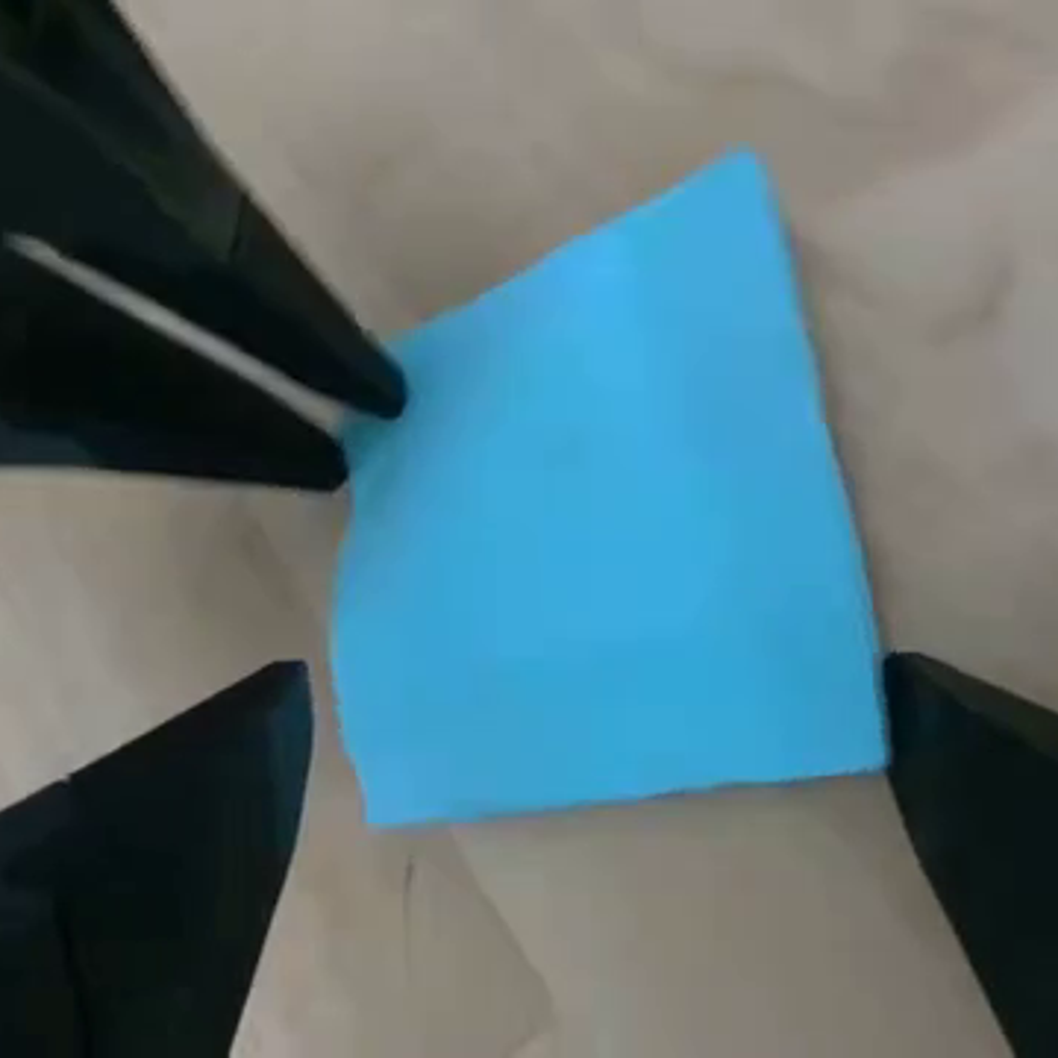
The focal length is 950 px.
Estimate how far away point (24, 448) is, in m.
0.127
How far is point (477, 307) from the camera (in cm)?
13.5
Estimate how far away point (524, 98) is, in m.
0.144
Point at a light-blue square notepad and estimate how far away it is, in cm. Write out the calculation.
Pixel: (603, 618)
Edges: (550, 256), (624, 797)
Apparent size = √((624 − 550)² + (797 − 256)²) = 546 px
True size ≈ 7.2 cm
Distance = focal length × true size / apparent size = 950 × 7.2 / 546 = 12.5 cm
